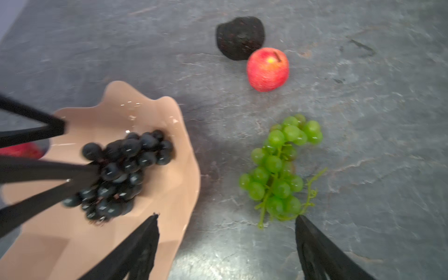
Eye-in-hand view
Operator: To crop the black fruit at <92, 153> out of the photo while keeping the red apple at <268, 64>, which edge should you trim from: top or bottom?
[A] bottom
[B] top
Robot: A
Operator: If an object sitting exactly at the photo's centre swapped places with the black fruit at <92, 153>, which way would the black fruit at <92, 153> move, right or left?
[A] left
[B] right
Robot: B
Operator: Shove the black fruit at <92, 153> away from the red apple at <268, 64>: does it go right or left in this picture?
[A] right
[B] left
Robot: B
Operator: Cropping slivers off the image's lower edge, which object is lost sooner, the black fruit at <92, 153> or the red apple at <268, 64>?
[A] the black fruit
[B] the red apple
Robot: A
